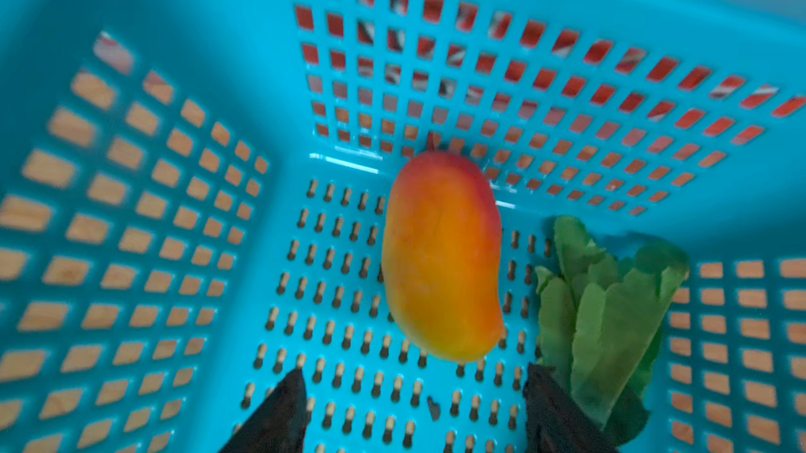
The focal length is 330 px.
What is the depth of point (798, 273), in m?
0.119
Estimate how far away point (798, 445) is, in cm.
10.9
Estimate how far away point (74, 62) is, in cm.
7.8
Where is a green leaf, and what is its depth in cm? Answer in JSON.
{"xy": [612, 314], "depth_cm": 14.4}
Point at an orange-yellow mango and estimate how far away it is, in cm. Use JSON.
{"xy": [441, 258], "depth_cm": 11.9}
